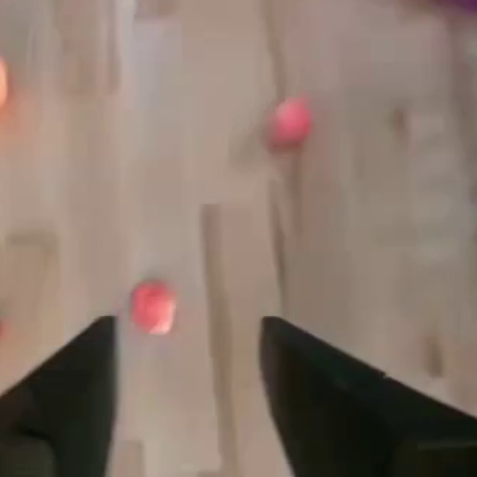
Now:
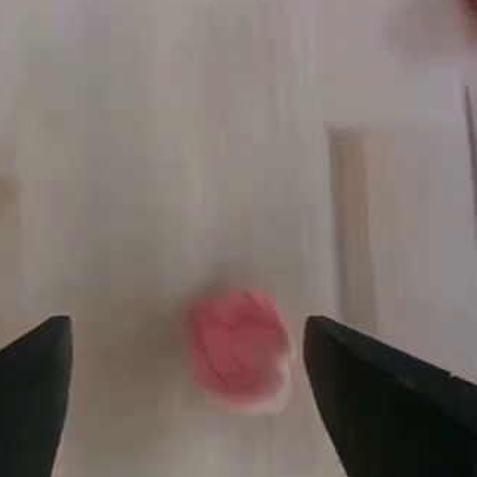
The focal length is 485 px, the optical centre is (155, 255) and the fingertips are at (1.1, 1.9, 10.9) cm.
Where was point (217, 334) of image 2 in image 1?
[141, 300]
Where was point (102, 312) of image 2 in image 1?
[98, 296]
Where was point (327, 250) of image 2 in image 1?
[200, 261]
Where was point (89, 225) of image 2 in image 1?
[91, 257]
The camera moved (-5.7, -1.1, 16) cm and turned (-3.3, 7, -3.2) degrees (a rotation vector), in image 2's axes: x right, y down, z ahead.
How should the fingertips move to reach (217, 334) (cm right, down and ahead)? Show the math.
Same point in image 1: (141, 300)
Lens distortion: small
Corrected for the turn = (141, 300) rotated by (3.3, -7, 3.2) degrees = (80, 270)
Shift in x = 80 - 217 = -137 px
Pixels from centre = 80 - 155 = -75 px
Depth = (focal length * move right - pixels from centre * move ahead) / shift = (485 * (-5.7) - (-75) * 16) / (-137) = (-2764.5 - (-1200)) / (-137) = -1564.5 / (-137) = 11.4 cm
Right of the camera = (x - centre x) * depth / focal length = (217 - 155) * 11.4 / 485 = 1.5 cm
Down from the camera = (y - centre y) * depth / focal length = (334 - 255) * 11.4 / 485 = 1.9 cm
Offset = (right, down, depth) - fingertips = (1.5, 1.9, 11.4) - (1.1, 1.9, 10.9) = (0.4, 0.0, 0.5) cm
Between the fingers? yes
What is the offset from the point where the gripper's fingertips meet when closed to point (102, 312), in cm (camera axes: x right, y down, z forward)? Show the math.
Same point in image 1: (98, 296)
Lens distortion: small
Corrected for the turn = (98, 296) rotated by (3.3, -7, 3.2) degrees = (36, 264)
Shift in x = 36 - 102 = -66 px
Pixels from centre = 36 - 155 = -119 px
Depth = (focal length * move right - pixels from centre * move ahead) / shift = (485 * (-5.7) - (-119) * 16) / (-66) = (-2764.5 - (-1904)) / (-66) = -860.5 / (-66) = 13.0 cm
Right of the camera = (x - centre x) * depth / focal length = (102 - 155) * 13.0 / 485 = -1.4 cm
Down from the camera = (y - centre y) * depth / focal length = (312 - 255) * 13.0 / 485 = 1.5 cm
Offset = (right, down, depth) - fingertips = (-1.4, 1.5, 13.0) - (1.1, 1.9, 10.9) = (-2.5, -0.4, 2.1) cm
Between the fingers? no
